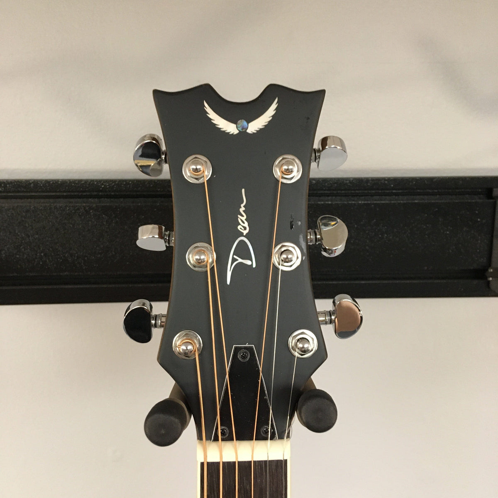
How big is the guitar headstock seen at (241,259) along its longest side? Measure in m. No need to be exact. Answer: 0.16
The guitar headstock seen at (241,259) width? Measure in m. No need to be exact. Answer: 0.09
